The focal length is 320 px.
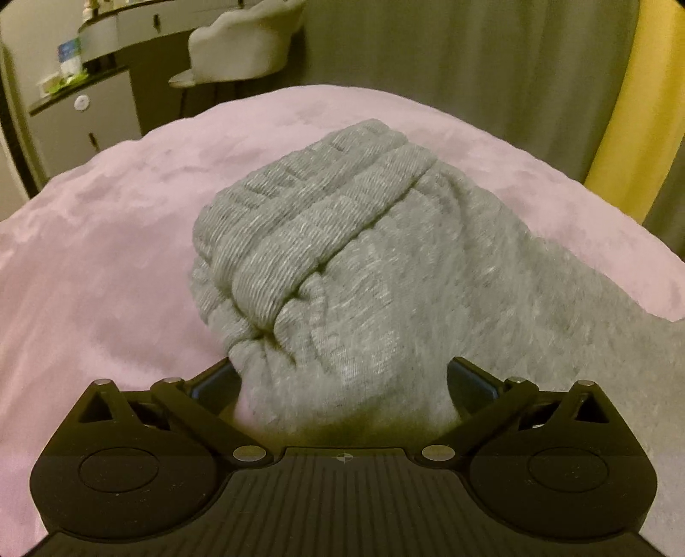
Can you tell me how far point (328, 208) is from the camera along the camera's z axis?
11.9 centimetres

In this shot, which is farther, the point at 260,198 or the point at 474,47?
the point at 474,47

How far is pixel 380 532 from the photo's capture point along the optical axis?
0.041m

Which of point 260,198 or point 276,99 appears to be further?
point 276,99

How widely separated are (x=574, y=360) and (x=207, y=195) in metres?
0.258

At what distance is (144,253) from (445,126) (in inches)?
13.93

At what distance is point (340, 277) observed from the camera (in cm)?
11.1

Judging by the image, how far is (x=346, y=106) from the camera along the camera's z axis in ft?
1.192

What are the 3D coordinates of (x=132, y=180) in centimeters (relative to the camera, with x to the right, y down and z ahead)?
(-17.9, -9.3, 22.8)

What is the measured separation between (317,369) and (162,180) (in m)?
0.224

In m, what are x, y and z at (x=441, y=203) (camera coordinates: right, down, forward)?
(0.051, -0.042, 0.152)

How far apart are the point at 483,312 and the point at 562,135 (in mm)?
1053

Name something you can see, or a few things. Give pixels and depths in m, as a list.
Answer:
- grey cabinet [86,116]: 0.819 m
- pale chair [244,47]: 0.944 m
- ribbed elastic waistband [300,214]: 0.117 m
- pink blanket [107,266]: 0.161 m

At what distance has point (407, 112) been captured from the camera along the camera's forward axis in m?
0.368

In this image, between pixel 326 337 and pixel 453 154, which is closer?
pixel 326 337

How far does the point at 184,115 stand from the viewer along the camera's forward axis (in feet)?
3.923

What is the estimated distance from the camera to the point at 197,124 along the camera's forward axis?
32.5 centimetres

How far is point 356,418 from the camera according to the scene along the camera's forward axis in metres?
0.094
